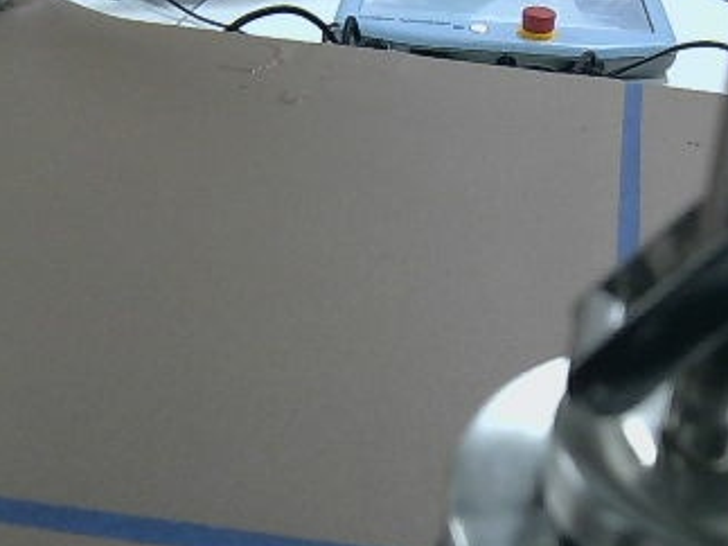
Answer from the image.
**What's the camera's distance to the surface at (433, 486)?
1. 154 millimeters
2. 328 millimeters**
2

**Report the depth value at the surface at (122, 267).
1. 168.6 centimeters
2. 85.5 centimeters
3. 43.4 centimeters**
3

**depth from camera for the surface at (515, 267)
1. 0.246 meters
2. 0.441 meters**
2

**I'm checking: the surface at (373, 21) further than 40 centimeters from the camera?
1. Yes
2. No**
1

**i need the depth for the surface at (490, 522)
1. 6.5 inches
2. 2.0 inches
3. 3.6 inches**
3

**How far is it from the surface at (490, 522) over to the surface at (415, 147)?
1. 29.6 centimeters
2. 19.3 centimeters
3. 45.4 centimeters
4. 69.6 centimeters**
3

